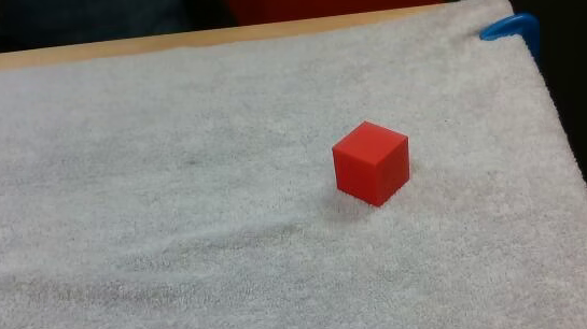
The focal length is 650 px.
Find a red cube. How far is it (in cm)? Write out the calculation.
Pixel: (371, 158)
Opposite edges: (333, 149), (408, 177)
Size in pixels = sqrt((408 - 333)^2 + (177 - 149)^2) = 80 px
True size: about 6.1 cm
Depth = focal length * true size / size in pixels = 650 * 6.1 / 80 = 49.6 cm
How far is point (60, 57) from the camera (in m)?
0.71
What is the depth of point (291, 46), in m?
0.65
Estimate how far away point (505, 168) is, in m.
0.49
